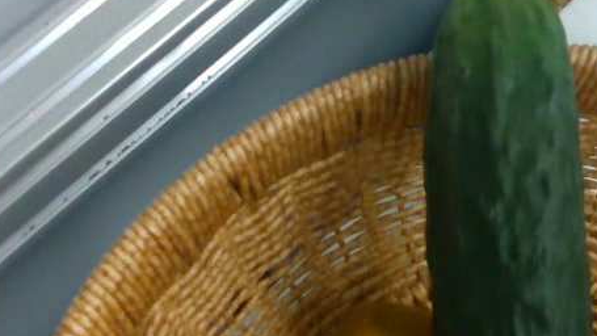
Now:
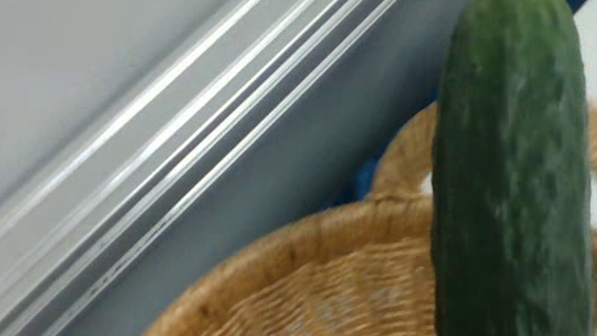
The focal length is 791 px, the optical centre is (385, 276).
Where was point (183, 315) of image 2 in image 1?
[206, 186]
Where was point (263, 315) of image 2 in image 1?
[310, 202]
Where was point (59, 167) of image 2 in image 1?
[55, 20]
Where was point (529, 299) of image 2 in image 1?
moved
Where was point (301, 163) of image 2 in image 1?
[342, 49]
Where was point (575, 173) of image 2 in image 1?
moved
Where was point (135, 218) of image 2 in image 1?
[145, 90]
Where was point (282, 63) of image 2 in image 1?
out of view
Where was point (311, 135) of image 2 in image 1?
[357, 15]
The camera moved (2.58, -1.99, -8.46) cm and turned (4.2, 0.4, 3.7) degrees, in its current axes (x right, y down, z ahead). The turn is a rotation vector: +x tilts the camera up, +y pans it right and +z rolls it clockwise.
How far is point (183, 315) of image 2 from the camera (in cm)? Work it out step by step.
Same point in image 1: (206, 186)
Lens distortion: small
With the camera's turn undone = (206, 186) rotated by (-4.2, -0.4, -3.7) degrees = (198, 256)
Disparity in y = 256 - 315 = -59 px
Pixels from centre = 256 - 276 = -20 px
Depth = (focal length * move down - pixels from centre * move ahead) / disparity = (791 * (-1.99) - (-20) * (-8.46)) / (-59) = (-1574.09 - 169.2) / (-59) = -1743.29 / (-59) = 29.5 cm
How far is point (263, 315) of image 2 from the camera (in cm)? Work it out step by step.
Same point in image 1: (310, 202)
Lens distortion: small
With the camera's turn undone = (310, 202) rotated by (-4.2, -0.4, -3.7) degrees = (302, 265)
Disparity in y = 265 - 315 = -50 px
Pixels from centre = 265 - 276 = -11 px
Depth = (focal length * move down - pixels from centre * move ahead) / disparity = (791 * (-1.99) - (-11) * (-8.46)) / (-50) = (-1574.09 - 93.06) / (-50) = -1667.15 / (-50) = 33.3 cm
